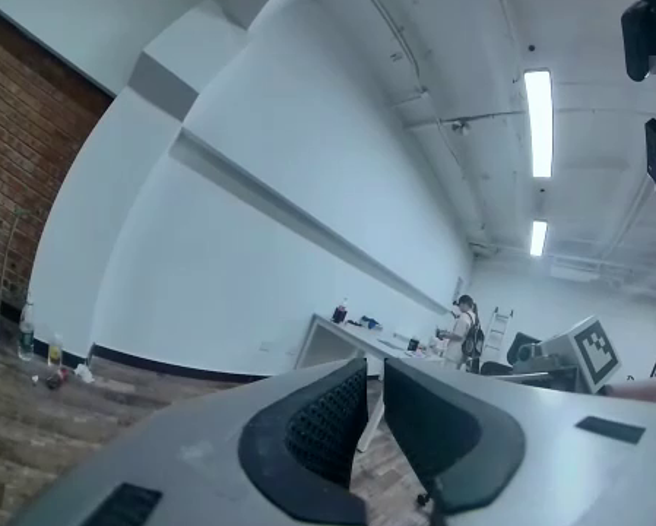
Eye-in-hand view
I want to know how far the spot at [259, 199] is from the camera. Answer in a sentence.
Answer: I'd say 1.59m.
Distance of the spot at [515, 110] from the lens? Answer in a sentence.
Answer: The camera is 1.44m from the spot at [515, 110].
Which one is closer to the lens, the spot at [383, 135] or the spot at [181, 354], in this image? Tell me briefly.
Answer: The spot at [181, 354], I think.
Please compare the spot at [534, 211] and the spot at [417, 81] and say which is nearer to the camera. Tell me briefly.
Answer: The spot at [417, 81], it seems.
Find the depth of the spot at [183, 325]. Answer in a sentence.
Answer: I'd estimate 1.40m.
